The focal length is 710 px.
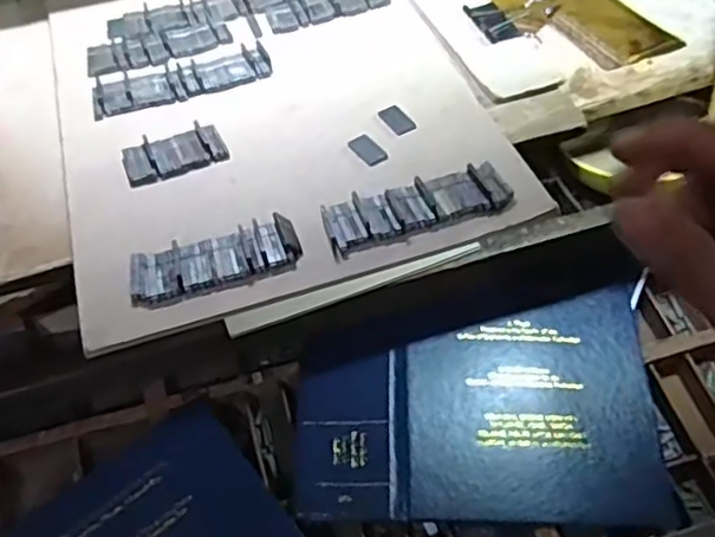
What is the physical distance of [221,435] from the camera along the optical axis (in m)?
0.582

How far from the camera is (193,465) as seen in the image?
0.566 m

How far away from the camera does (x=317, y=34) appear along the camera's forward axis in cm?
41.5

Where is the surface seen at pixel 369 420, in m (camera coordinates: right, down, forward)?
(0.010, 0.125, 0.587)

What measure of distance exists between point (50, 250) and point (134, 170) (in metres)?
0.054

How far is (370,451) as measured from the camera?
573 millimetres

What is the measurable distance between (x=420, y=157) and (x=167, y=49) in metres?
0.169

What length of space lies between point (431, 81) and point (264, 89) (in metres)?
0.090

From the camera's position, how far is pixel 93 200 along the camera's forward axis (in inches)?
13.19

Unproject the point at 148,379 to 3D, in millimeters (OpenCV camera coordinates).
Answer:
(-177, 93, 603)

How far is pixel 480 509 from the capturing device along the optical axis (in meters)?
0.557

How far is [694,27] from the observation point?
0.598 meters

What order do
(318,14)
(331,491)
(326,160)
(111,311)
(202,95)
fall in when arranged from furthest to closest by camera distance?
1. (331,491)
2. (318,14)
3. (202,95)
4. (326,160)
5. (111,311)

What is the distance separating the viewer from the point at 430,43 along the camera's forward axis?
15.88 inches

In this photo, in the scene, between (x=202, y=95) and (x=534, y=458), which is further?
(x=534, y=458)

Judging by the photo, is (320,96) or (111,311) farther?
(320,96)

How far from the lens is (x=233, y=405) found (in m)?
0.610

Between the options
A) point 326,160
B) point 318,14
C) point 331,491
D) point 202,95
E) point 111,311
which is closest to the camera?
point 111,311

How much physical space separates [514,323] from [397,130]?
1.088ft

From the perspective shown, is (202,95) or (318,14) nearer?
(202,95)

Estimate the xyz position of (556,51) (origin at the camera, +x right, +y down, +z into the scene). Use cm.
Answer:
(16.8, -18.3, 60.3)

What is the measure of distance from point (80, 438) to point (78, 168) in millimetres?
326

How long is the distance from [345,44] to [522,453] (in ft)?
1.158
